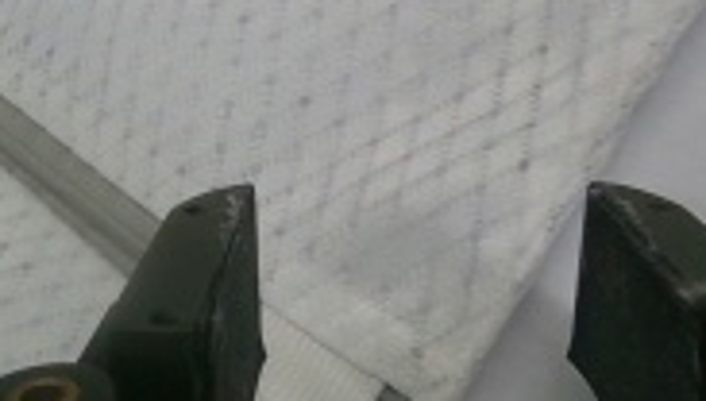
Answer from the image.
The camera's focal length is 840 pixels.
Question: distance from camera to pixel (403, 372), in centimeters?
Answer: 12.7 cm.

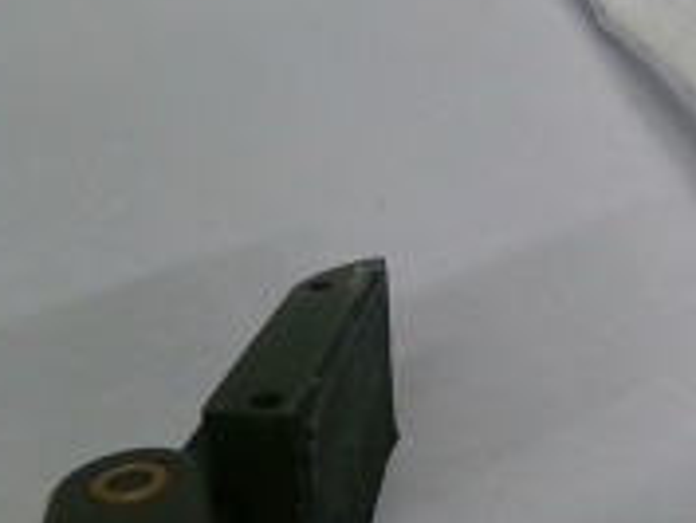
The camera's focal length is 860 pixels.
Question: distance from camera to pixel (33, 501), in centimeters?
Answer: 11.6 cm.

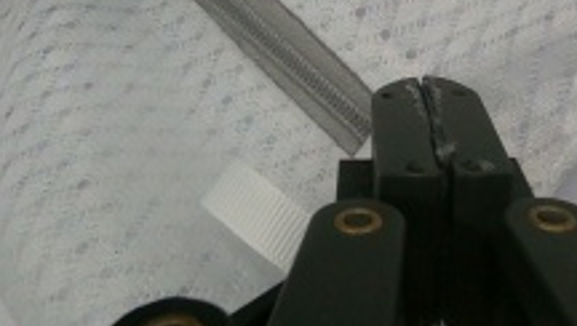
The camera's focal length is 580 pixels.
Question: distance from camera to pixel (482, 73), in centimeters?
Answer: 11.2 cm.

